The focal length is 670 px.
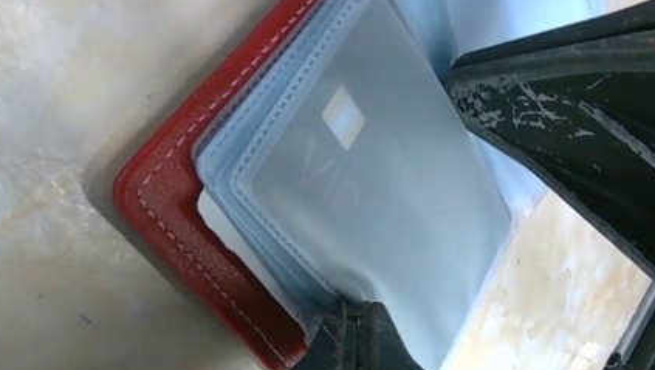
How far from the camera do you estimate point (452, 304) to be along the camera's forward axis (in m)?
0.173

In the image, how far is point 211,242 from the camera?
0.410 ft

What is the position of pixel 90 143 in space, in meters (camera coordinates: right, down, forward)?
(-0.038, -0.006, 0.109)

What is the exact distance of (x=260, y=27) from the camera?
13.0 centimetres

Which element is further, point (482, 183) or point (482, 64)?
point (482, 183)

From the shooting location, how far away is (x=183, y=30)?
0.390 ft

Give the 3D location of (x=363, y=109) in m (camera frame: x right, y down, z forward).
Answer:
(0.008, -0.016, 0.146)

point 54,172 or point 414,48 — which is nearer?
point 54,172

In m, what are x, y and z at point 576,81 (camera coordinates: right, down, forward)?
(0.053, -0.022, 0.142)

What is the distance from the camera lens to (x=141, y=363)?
0.121m

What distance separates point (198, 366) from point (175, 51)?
5.9cm

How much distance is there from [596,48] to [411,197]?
0.170 feet

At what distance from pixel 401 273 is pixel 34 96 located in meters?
0.090

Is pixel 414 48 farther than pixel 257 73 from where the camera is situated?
Yes

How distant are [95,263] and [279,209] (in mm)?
37

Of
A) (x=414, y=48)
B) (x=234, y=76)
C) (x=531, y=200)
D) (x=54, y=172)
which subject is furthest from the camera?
(x=531, y=200)

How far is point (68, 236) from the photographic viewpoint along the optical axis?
0.355 feet

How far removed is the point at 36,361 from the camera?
10.7cm

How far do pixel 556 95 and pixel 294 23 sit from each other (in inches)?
2.33

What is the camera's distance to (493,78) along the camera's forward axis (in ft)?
0.500

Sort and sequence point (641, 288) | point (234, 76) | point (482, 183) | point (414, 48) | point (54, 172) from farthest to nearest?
point (641, 288) → point (482, 183) → point (414, 48) → point (234, 76) → point (54, 172)

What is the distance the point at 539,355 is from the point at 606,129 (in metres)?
0.128

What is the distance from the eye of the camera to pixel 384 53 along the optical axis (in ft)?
0.489
